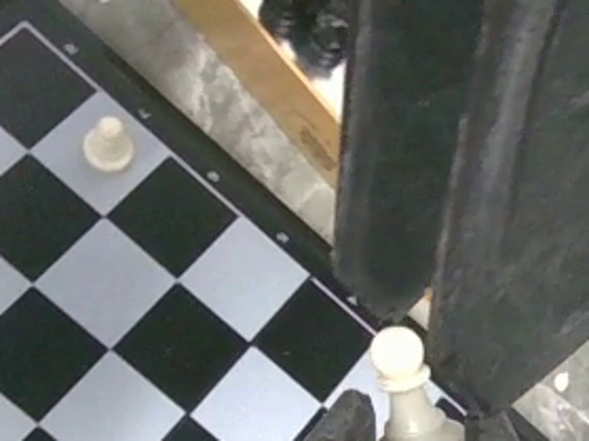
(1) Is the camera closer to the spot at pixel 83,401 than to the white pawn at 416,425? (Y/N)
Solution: N
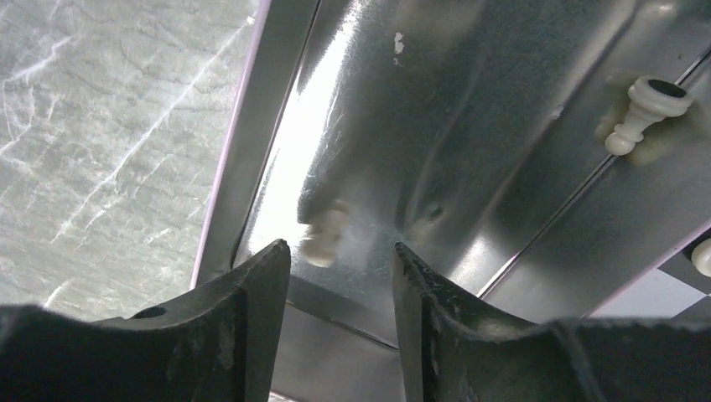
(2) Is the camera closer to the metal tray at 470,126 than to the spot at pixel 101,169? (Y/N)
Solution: Y
